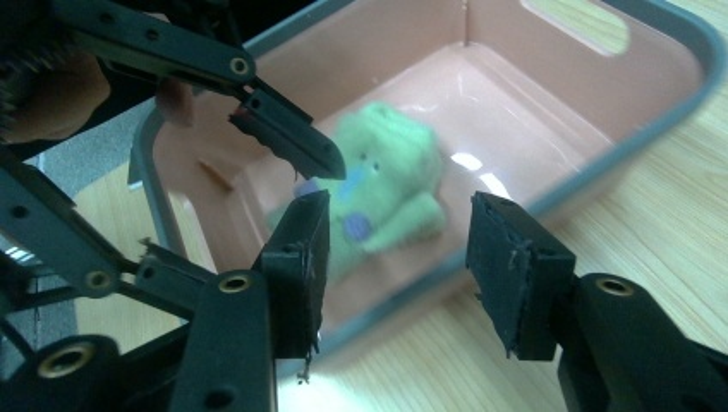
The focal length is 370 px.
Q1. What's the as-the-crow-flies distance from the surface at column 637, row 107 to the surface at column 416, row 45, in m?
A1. Somewhere around 0.161 m.

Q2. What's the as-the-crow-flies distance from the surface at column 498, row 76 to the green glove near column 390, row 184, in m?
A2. Somewhere around 0.148 m.

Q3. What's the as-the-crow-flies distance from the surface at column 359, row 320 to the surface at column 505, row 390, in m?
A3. Somewhere around 0.108 m.

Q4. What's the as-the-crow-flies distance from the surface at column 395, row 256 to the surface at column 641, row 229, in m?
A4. Somewhere around 0.145 m.

